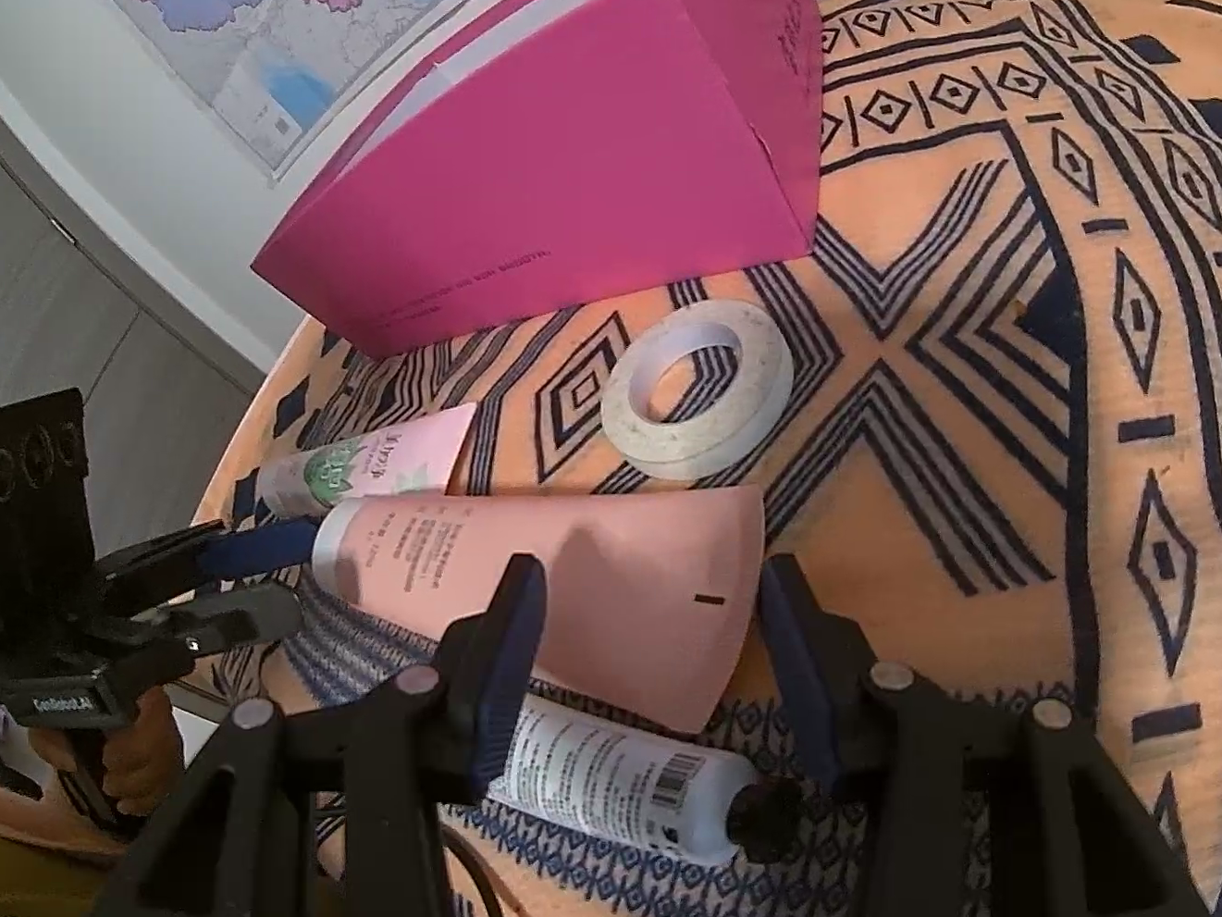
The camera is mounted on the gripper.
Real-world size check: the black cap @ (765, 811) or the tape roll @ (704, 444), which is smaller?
black cap
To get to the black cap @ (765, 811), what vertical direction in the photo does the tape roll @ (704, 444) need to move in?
down
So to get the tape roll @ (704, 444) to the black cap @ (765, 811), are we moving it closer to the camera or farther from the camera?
closer
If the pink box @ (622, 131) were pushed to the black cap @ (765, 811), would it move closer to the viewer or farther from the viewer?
closer
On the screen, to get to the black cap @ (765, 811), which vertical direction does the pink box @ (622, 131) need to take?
down
